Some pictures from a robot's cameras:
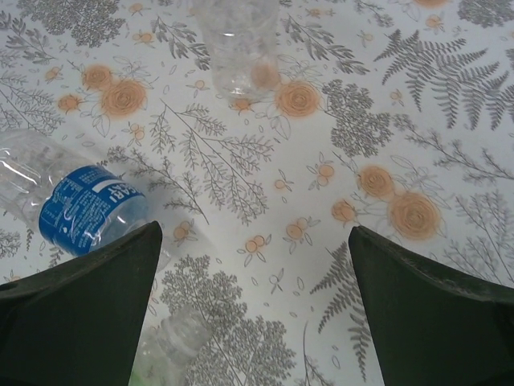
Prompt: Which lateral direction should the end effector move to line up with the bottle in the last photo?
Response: Left.

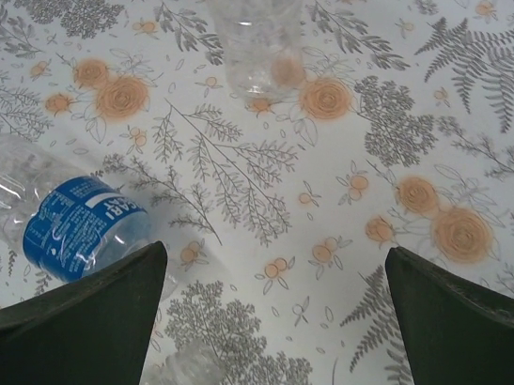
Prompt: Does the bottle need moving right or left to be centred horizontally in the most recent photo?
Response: Right.

